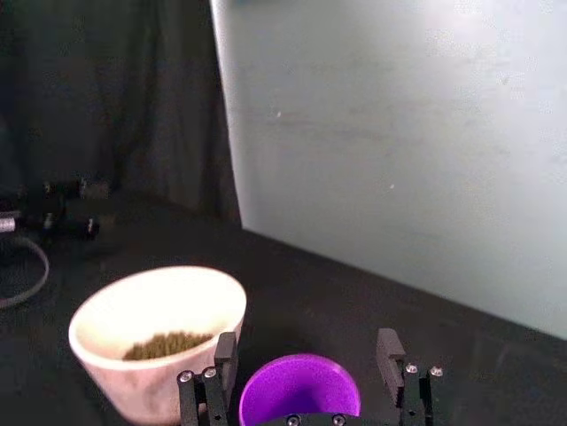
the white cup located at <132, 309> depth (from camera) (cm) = 31.9
